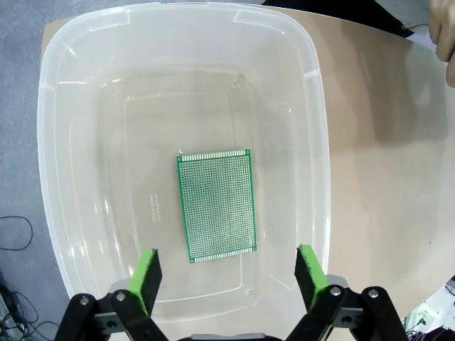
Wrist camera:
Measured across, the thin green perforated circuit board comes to 0.079 m.
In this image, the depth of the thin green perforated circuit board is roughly 0.273 m.
